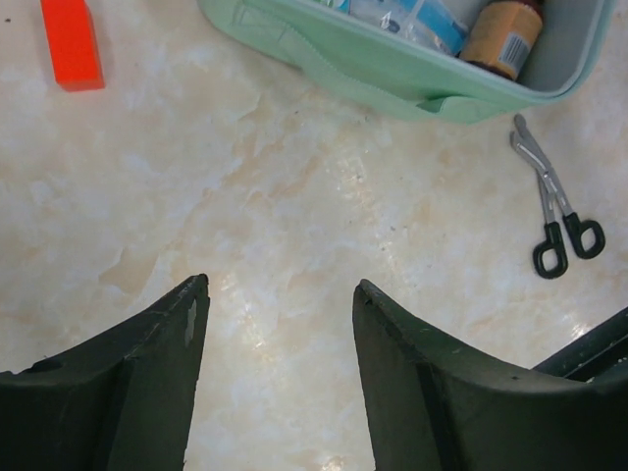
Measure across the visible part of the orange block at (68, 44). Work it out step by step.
Real size ≈ 2.8 cm
Opposite edges: (49, 49), (96, 39)
Size in pixels = √((96 - 49)² + (49 - 39)²) = 48 px
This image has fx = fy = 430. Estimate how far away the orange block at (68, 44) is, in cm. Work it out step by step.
Distance from the camera = focal length × real size / size in pixels = 430 × 2.8 / 48 = 25.1 cm
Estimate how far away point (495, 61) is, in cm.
28.8
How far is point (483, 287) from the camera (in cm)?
36.1
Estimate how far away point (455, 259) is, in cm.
35.3
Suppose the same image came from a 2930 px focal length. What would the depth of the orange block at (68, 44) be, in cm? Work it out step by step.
Distance from the camera = focal length × real size / size in pixels = 2930 × 2.8 / 48 = 170.9 cm
